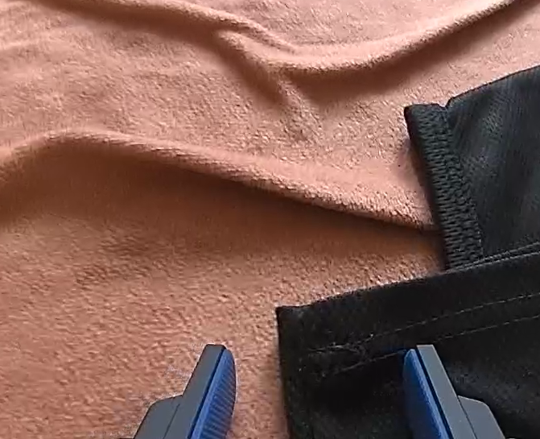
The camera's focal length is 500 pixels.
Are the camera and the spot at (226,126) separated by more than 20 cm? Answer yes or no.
no
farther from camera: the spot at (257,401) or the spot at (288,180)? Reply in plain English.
The spot at (288,180) is further away.
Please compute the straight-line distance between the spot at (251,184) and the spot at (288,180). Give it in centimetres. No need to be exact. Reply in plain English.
The distance is about 1 cm.
